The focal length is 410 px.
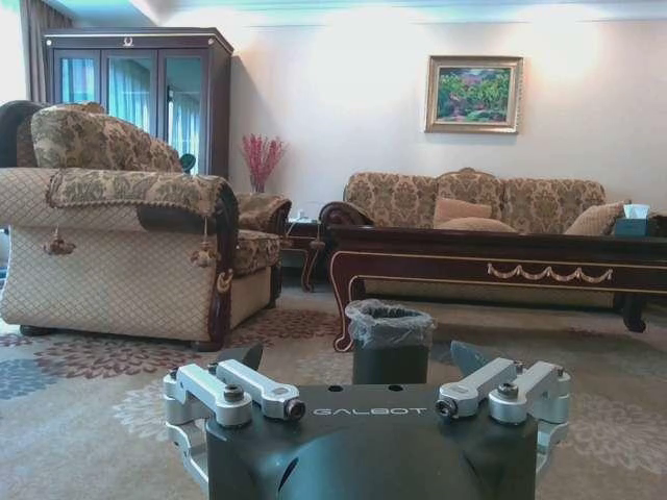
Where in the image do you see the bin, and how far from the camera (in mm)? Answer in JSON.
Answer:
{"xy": [388, 339], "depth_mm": 1089}

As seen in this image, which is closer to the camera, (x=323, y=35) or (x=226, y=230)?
(x=226, y=230)

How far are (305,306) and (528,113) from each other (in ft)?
8.604

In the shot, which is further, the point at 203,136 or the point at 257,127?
the point at 257,127

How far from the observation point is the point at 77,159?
1.608m

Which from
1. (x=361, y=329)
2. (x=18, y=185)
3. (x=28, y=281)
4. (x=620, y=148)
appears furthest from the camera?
(x=620, y=148)

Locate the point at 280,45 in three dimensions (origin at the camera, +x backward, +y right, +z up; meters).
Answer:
(-3.742, -0.496, 1.934)

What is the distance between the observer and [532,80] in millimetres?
3503

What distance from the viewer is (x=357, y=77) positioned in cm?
367.7

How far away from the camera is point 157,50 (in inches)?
135.35

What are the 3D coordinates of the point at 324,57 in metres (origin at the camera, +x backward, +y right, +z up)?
(-3.701, -0.093, 1.797)

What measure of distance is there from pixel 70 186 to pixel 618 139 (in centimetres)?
397.0

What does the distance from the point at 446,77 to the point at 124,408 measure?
11.582 ft

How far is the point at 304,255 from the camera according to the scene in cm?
303.8

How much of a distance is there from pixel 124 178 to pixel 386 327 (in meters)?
1.049

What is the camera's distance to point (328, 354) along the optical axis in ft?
5.324

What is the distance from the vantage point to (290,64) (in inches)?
147.31

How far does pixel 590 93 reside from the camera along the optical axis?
3.452 metres
